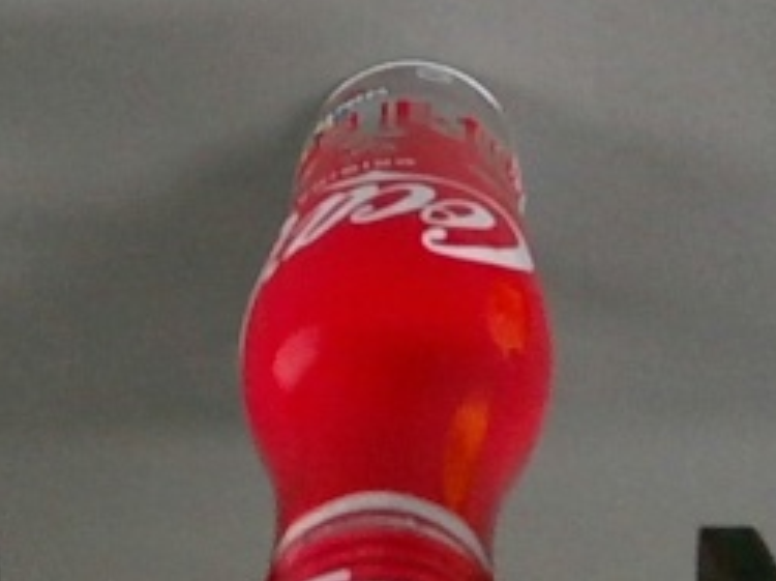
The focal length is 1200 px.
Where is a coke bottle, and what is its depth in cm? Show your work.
Pixel: (398, 349)
Edge pixels: (252, 434), (535, 434)
Size in pixels = 535 − 252 = 283 px
Physical size ≈ 4.0 cm
Depth = focal length × physical size / size in pixels = 1200 × 4.0 / 283 = 17.0 cm
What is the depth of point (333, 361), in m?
0.165
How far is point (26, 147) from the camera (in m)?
0.299
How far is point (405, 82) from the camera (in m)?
0.281
